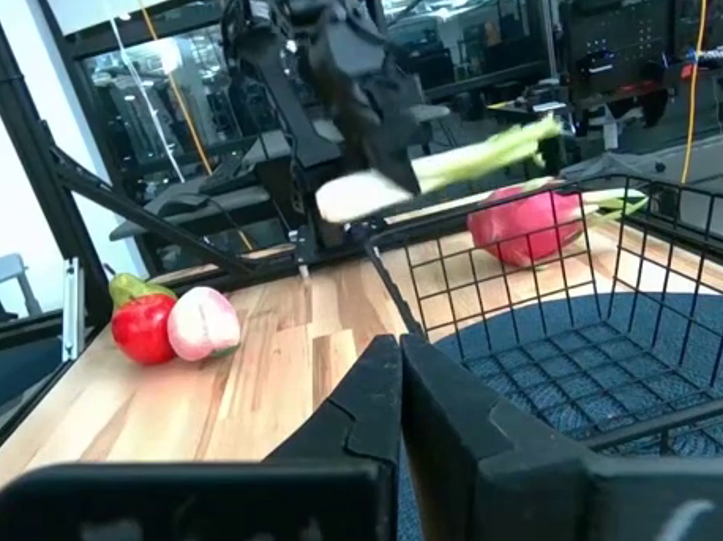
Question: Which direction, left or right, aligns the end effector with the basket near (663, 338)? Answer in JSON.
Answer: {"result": "right"}

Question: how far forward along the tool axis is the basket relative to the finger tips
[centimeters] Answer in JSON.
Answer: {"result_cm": 26.0}

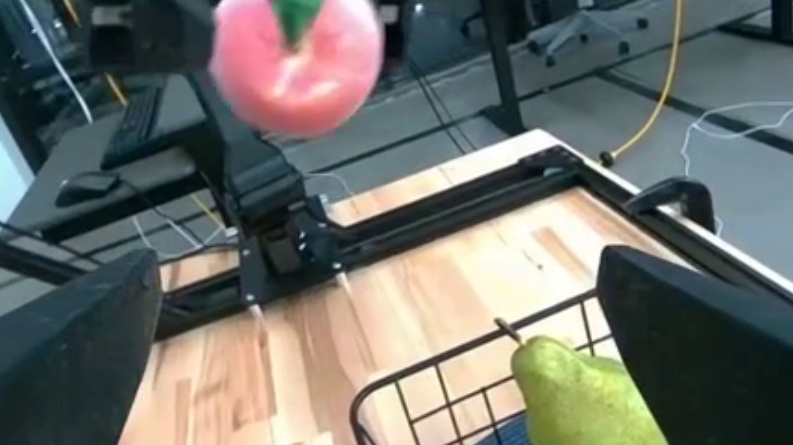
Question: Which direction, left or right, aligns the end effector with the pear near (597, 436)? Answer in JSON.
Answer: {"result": "right"}

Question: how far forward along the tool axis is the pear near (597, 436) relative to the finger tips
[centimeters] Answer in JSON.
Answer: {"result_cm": 15.0}

